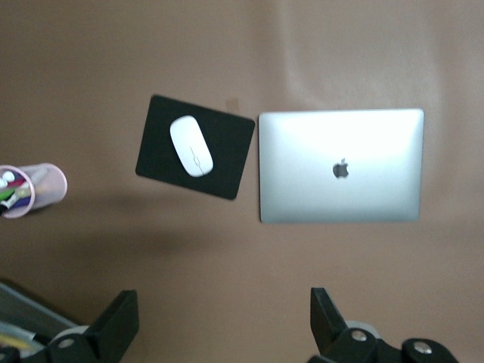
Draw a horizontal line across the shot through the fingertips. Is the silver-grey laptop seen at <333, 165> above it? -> yes
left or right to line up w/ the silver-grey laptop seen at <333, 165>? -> right
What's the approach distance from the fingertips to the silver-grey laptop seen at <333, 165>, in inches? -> 15.6 in
